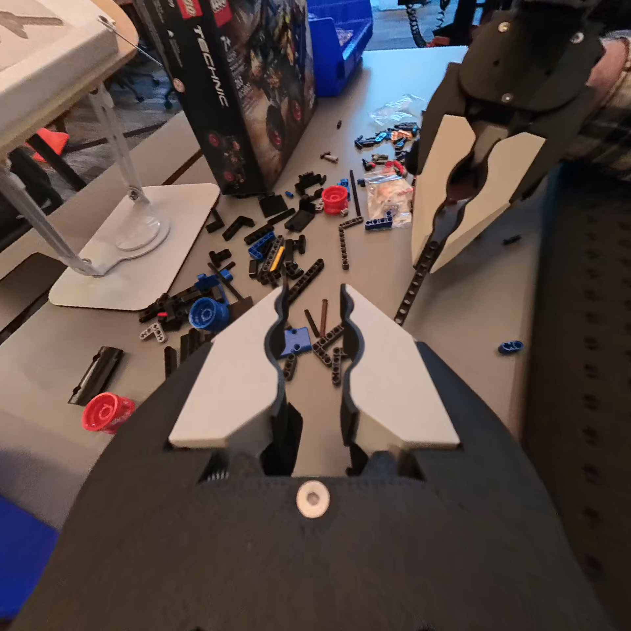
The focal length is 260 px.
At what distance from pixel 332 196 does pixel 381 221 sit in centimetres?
7.2

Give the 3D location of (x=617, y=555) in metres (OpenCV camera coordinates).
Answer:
(0.150, 0.120, 0.132)

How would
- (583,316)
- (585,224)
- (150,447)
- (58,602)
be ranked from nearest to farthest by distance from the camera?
(58,602)
(150,447)
(583,316)
(585,224)

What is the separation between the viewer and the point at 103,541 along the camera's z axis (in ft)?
0.155

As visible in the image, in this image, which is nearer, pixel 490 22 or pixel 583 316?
pixel 490 22

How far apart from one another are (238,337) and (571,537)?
19.9 centimetres

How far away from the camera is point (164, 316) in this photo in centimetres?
27.6

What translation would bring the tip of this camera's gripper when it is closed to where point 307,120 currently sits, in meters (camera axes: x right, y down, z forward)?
(-0.013, -0.314, 0.297)

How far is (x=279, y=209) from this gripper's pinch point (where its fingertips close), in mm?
232

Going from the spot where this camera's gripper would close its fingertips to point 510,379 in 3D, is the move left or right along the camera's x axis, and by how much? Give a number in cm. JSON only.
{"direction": "right", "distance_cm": 14.7}

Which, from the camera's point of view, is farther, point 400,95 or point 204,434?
point 400,95

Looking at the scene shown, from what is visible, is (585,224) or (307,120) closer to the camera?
(585,224)

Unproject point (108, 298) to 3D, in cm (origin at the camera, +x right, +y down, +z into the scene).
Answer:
(-24.1, -1.9, 30.8)

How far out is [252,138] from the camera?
309 mm

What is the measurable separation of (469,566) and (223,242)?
1.150 ft

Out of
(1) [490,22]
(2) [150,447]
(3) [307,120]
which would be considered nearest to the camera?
(2) [150,447]

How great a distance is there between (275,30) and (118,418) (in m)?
0.450

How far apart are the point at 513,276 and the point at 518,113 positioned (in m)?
0.130

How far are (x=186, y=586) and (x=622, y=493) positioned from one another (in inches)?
8.64

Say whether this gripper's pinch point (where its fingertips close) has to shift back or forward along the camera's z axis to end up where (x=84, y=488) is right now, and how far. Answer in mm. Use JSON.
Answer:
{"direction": "back", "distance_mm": 97}

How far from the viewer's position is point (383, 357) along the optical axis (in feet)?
0.284

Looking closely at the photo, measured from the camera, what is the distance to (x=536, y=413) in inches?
6.87

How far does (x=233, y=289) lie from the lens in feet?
0.927

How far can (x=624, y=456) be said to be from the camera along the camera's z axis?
15.1 cm

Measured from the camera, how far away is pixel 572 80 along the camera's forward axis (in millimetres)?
156

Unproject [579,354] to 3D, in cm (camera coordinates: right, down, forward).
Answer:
(18.2, 2.7, 18.2)

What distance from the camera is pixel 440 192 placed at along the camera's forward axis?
18.4 centimetres
